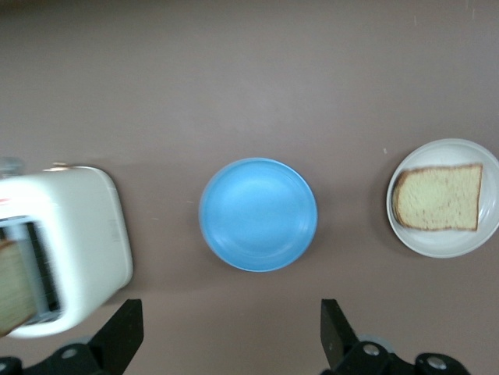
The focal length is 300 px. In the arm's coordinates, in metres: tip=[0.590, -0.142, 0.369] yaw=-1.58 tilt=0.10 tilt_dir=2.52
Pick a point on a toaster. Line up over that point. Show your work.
Toaster: pixel (66, 250)
Where the gripper would land: (258, 191)
Error right in the picture ≈ -0.253 m
Error up in the picture ≈ -0.053 m
Picture right, in the arm's axes = (cos(yaw), sin(yaw)) = (cos(-1.58), sin(-1.58)) = (-0.009, -1.000)
Picture up, in the arm's axes = (-sin(yaw), cos(yaw)) = (1.000, -0.009)
Move = error right · picture right + error up · picture up = -0.253 · (-0.009, -1.000) + (-0.053) · (1.000, -0.009) = (-0.051, 0.253) m
New position = tip + move = (0.590, -0.142) + (-0.051, 0.253) = (0.539, 0.111) m
Distance to move = √((-0.051)² + 0.253²) = 0.258 m
Lined up before the move (within 0.02 m)? 0.258 ≥ 0.02, so no
